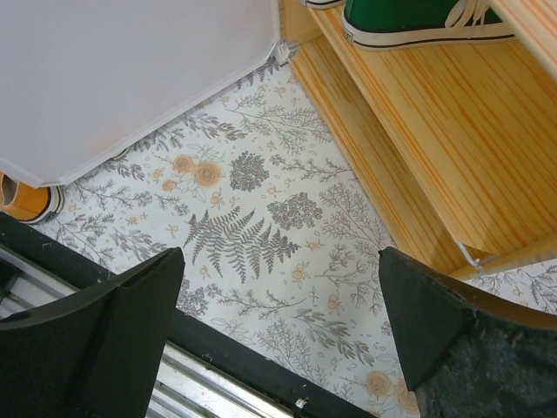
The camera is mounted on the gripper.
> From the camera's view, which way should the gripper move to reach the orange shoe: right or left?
Left
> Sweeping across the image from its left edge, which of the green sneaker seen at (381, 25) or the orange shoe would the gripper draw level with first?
The orange shoe
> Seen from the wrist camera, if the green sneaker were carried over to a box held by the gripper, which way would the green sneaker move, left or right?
Left
